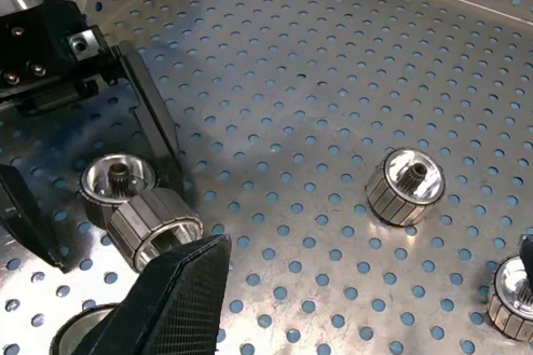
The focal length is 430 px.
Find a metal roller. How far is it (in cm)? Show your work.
Position in the image: (405, 187)
Opposite edges: (379, 217), (430, 157)
Apparent size = √((430 - 379)² + (217 - 157)²) = 79 px
True size ≈ 4.1 cm
Distance from the camera = focal length · true size / apparent size = 430 · 4.1 / 79 = 22.3 cm
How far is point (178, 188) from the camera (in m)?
0.216
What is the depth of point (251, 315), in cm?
19.6
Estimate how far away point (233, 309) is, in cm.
19.6
